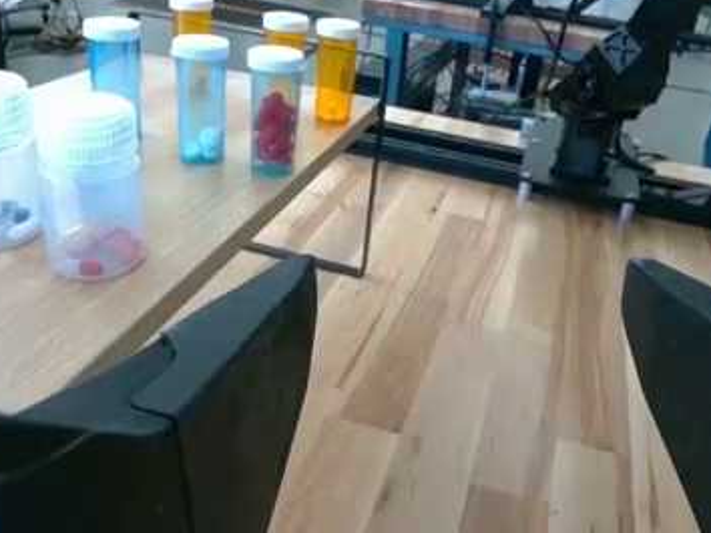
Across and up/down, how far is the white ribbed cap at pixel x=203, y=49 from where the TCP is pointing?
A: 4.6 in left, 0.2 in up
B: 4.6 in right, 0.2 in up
A
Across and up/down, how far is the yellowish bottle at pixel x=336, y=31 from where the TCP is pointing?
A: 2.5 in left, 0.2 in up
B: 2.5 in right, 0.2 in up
A
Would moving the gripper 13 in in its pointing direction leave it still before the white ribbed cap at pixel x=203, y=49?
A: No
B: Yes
A
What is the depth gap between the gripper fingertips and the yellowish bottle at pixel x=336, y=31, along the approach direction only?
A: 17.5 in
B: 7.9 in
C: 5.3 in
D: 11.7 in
D
